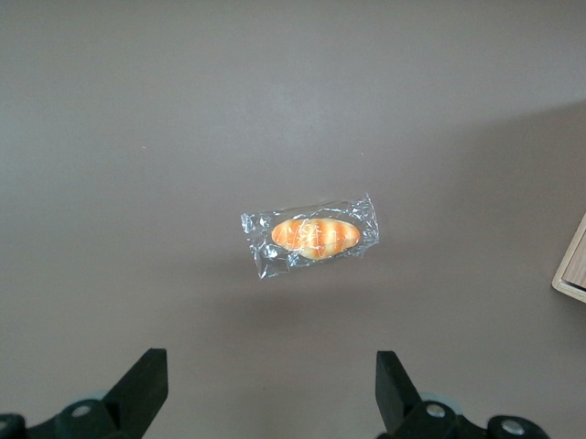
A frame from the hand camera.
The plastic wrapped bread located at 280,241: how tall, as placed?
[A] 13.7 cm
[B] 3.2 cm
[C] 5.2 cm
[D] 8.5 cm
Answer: [B]
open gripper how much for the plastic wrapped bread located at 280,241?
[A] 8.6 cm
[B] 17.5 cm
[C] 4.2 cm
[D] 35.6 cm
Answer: [A]
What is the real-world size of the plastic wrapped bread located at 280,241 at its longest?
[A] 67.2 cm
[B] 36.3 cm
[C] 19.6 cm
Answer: [C]
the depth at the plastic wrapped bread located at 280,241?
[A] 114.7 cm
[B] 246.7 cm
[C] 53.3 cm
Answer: [C]
